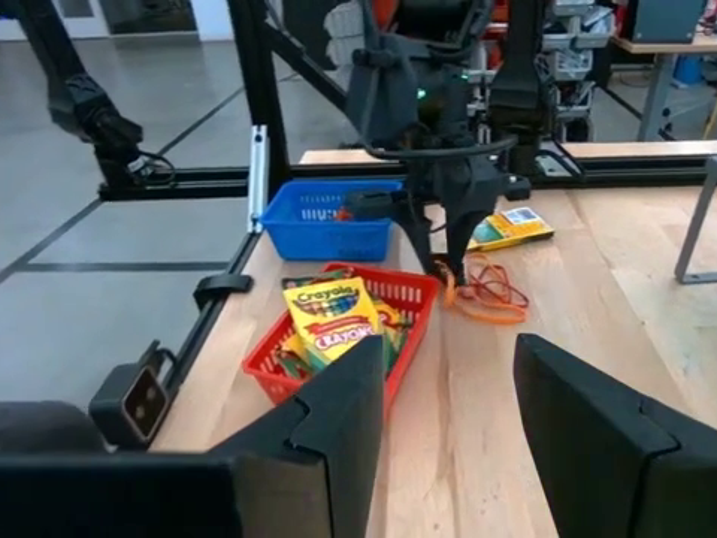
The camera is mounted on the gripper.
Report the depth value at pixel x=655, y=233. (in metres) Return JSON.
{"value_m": 0.565}

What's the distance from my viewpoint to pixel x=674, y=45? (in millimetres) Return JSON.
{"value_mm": 1835}

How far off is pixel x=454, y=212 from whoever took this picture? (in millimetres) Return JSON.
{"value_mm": 429}

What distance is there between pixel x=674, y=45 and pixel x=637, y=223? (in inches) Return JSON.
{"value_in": 69.3}

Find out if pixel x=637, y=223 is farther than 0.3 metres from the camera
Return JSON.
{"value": true}

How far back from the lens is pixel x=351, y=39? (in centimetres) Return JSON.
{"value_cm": 252.2}

